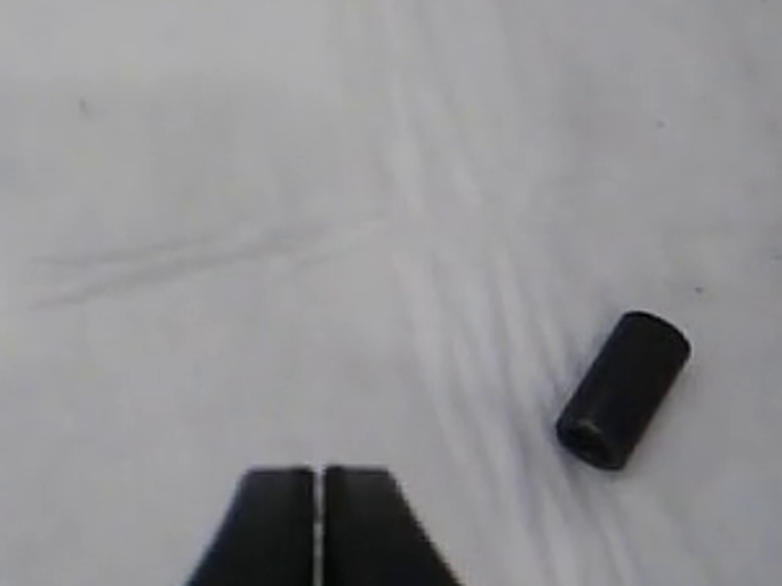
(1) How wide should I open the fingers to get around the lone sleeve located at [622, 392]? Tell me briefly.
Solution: Around 1.7 centimetres, I'd say.
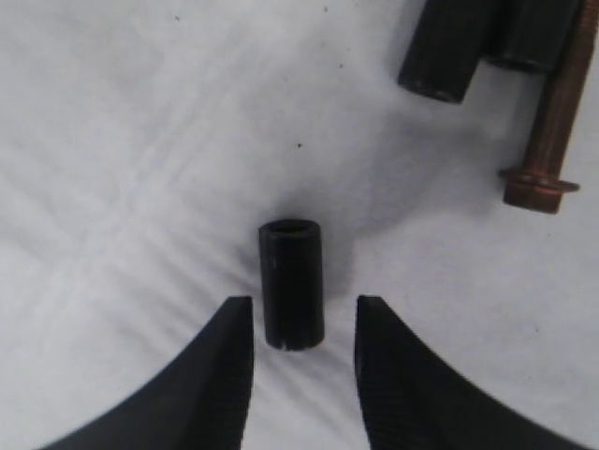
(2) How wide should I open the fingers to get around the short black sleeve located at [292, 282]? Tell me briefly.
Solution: Around 1.7 centimetres, I'd say.
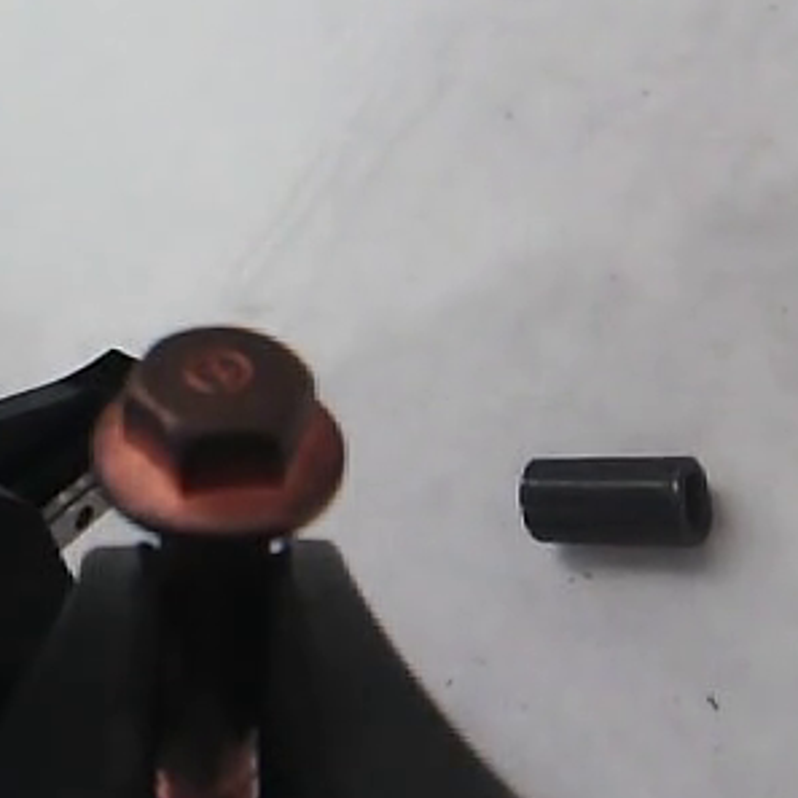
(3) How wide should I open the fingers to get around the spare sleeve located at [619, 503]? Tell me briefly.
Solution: Around 1.7 centimetres, I'd say.
